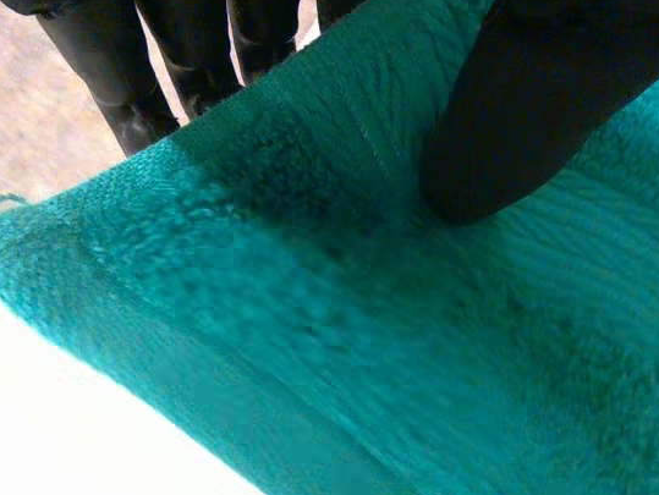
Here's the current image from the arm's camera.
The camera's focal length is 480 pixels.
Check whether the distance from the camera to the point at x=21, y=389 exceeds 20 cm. Yes.
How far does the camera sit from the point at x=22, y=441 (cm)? 42.5 cm, roughly.
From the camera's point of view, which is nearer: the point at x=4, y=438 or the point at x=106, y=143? The point at x=4, y=438, I think.
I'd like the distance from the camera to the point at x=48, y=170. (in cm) Close to 60.0 cm.
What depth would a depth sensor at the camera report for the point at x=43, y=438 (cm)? 44.0 cm.
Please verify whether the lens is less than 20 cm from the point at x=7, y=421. No.
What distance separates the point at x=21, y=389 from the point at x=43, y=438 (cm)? Close to 7.0 cm.
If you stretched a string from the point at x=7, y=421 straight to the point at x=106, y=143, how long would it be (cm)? Estimated: 34.4 cm.
